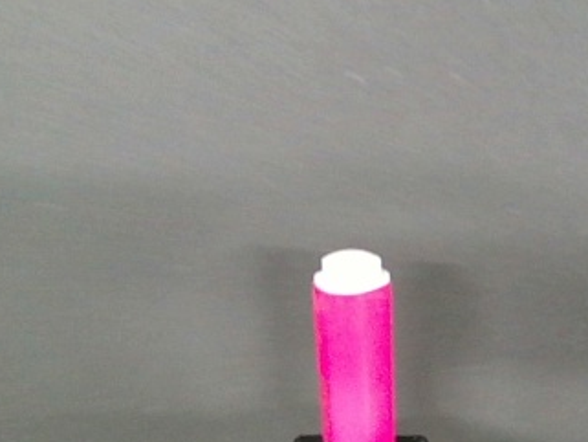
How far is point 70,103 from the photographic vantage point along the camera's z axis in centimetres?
18.1

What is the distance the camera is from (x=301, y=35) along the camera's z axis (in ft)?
0.549

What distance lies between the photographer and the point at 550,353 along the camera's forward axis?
17.1 cm

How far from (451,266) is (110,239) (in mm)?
85

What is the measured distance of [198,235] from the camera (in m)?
0.182

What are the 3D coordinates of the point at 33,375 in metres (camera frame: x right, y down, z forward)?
(-0.067, 0.041, 0.197)

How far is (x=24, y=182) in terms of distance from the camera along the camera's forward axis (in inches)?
7.36

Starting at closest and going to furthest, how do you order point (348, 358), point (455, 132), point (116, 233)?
point (348, 358) → point (455, 132) → point (116, 233)

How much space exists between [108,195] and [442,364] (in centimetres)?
9.3

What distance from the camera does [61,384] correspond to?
0.197 meters

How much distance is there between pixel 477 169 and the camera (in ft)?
0.544

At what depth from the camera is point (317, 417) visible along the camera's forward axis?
0.186 metres

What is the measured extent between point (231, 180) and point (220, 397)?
0.187ft

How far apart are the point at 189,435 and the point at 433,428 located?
0.065 m

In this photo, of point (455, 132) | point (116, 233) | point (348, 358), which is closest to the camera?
point (348, 358)

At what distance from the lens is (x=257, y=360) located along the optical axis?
0.186 m

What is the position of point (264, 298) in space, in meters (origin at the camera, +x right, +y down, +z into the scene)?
(-0.007, 0.019, 0.182)

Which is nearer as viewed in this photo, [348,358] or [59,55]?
[348,358]

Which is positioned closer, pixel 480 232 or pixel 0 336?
pixel 480 232

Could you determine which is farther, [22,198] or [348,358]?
[22,198]

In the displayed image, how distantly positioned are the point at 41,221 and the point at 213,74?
0.058m

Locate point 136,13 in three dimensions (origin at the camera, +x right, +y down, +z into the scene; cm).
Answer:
(-3.6, -4.8, 17.4)

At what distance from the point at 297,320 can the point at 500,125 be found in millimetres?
70
